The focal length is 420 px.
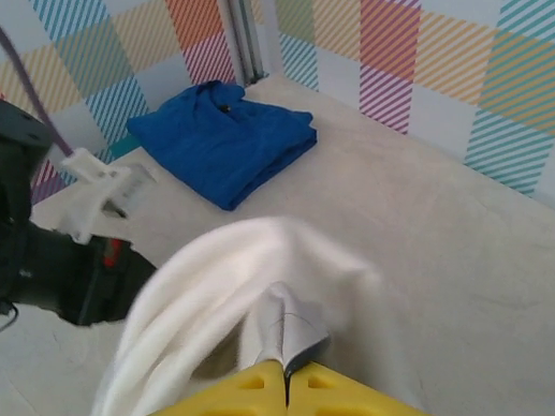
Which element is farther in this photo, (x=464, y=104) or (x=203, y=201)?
(x=203, y=201)

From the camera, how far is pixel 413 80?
52.1 centimetres

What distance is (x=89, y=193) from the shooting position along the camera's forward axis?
0.332 metres

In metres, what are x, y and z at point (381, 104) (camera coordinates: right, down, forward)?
(0.144, -0.142, 0.586)

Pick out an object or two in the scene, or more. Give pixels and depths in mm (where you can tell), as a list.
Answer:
- t-shirt [212,291]
- blue garment [223,140]: 563 mm

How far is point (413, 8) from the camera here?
0.467m

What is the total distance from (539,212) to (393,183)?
6.28 inches

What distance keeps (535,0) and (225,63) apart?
507 millimetres

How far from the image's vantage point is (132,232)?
52.2 centimetres

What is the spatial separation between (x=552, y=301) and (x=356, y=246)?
18.9 centimetres

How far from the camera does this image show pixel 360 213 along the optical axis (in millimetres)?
489

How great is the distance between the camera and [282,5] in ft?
2.092

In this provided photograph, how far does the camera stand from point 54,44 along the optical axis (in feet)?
1.866

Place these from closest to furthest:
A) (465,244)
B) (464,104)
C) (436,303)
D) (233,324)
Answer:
(233,324), (436,303), (465,244), (464,104)

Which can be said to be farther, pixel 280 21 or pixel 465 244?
pixel 280 21

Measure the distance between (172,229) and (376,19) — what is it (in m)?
0.355

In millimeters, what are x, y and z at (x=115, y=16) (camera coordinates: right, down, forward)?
(-228, -269, 603)

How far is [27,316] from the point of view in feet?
1.493
